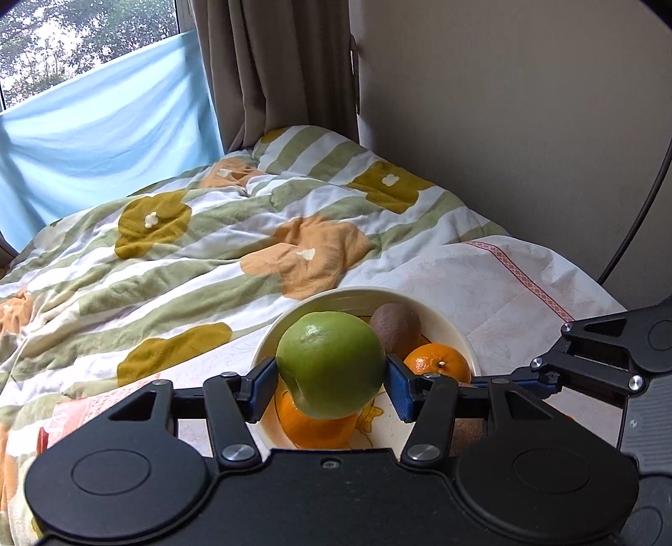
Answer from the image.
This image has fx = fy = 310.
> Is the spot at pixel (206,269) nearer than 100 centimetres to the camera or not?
Yes.
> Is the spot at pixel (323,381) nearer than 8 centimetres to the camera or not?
No.
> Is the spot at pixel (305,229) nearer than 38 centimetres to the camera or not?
No.
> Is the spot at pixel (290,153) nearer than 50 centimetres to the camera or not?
No.
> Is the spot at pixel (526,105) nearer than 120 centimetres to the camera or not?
Yes.
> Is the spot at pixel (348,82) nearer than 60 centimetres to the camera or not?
No.
